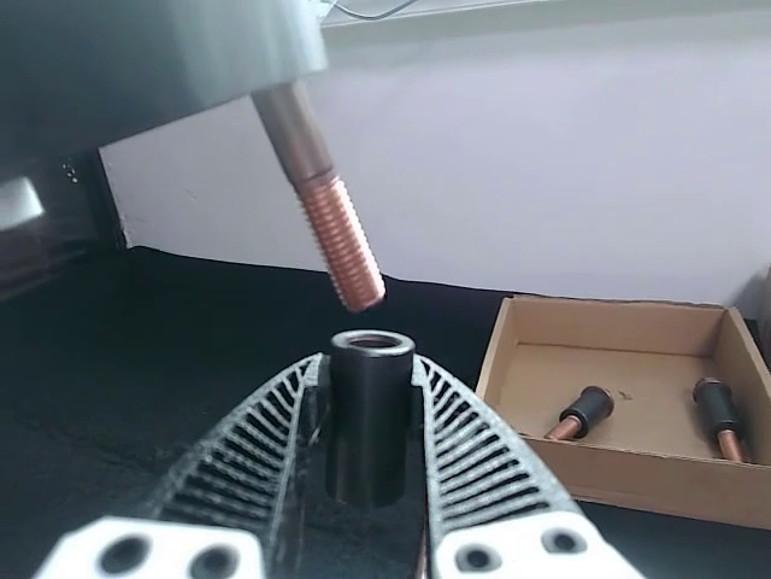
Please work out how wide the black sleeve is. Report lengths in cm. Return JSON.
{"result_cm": 1.9}

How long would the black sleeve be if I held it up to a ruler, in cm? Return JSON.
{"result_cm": 4.1}

